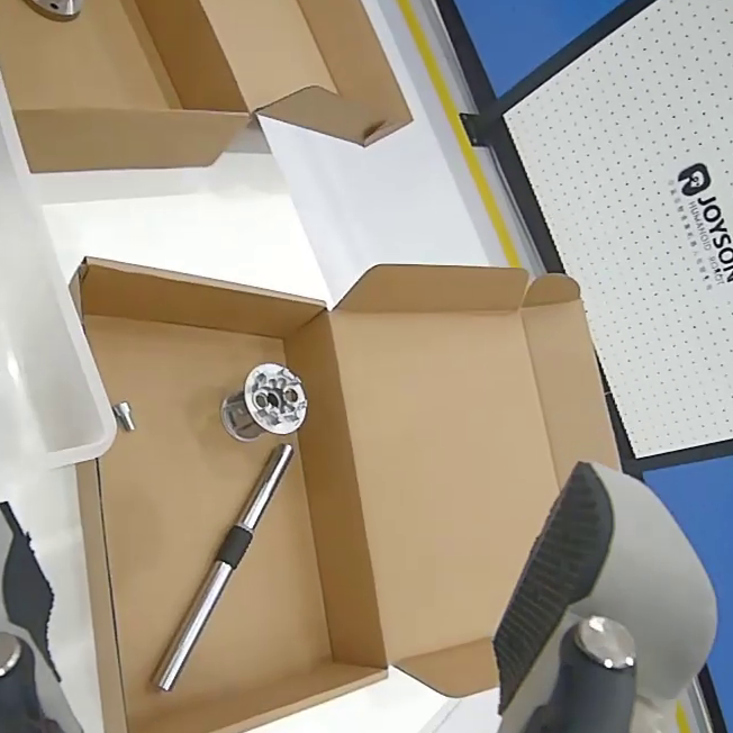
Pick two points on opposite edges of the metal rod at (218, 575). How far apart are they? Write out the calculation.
True size ~ 21.1 cm
Edge pixels: (159, 687), (289, 443)
Apparent size = sqrt((289 - 159)**2 + (687 - 443)**2) = 276 px
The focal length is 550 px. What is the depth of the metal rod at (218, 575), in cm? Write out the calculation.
Distance from the camera = focal length * true size / apparent size = 550 * 21.1 / 276 = 42.0 cm
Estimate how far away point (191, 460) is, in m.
0.437
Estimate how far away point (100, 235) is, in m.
0.424
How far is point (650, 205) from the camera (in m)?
1.724
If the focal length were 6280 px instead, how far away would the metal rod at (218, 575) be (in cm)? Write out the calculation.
Distance from the camera = focal length * true size / apparent size = 6280 * 21.1 / 276 = 480.1 cm
